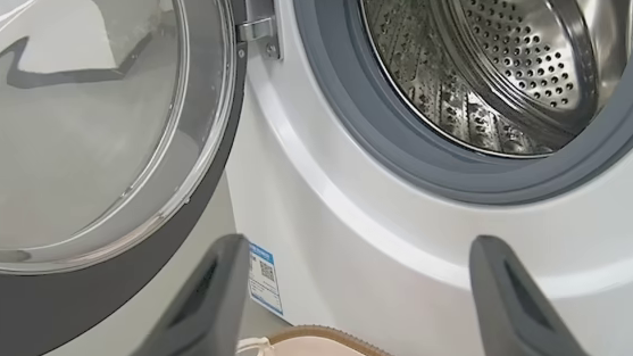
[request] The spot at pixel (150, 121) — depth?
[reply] 46.5 centimetres
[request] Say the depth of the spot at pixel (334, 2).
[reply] 50.5 centimetres
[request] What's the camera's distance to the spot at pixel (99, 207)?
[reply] 44.2 centimetres
